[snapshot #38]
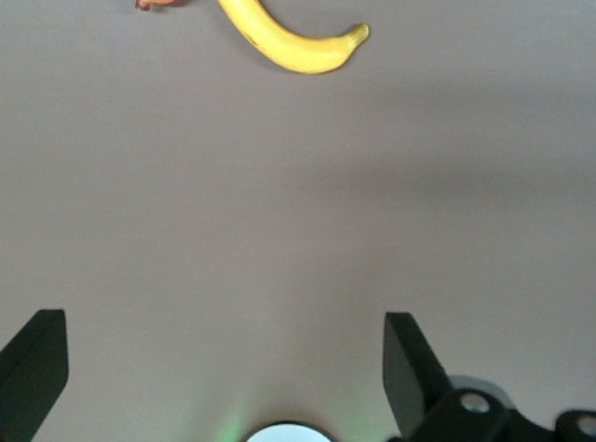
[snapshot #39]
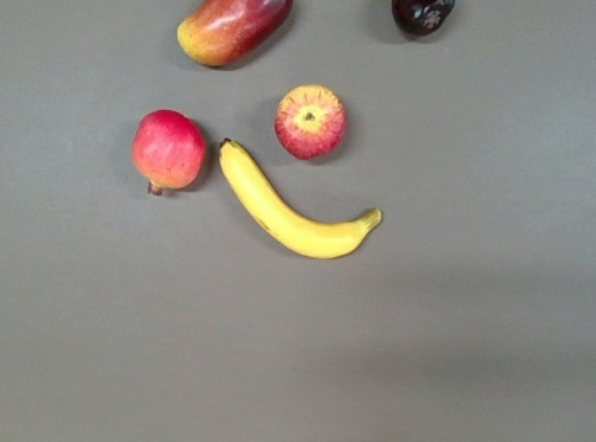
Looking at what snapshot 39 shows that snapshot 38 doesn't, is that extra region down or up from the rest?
up
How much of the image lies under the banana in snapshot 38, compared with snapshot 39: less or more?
more
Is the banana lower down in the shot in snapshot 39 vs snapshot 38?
yes
